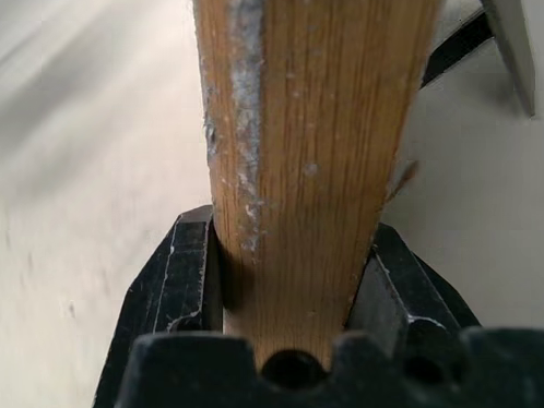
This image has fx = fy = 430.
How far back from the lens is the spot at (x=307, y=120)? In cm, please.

Around 6.1 centimetres

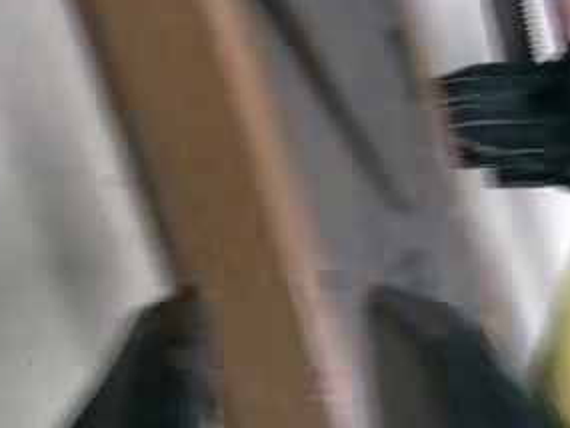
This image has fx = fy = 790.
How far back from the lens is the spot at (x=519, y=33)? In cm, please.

Around 29.6 centimetres

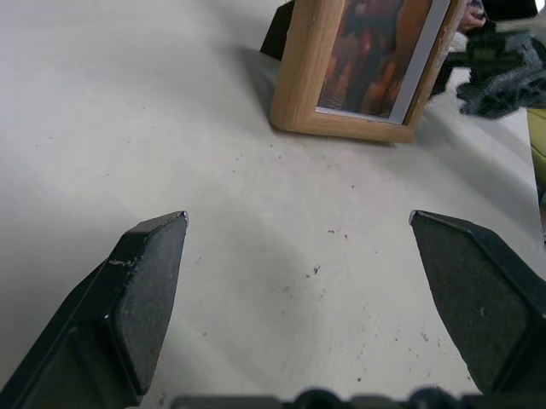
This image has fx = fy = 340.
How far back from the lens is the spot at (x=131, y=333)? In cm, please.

Around 6.5 centimetres

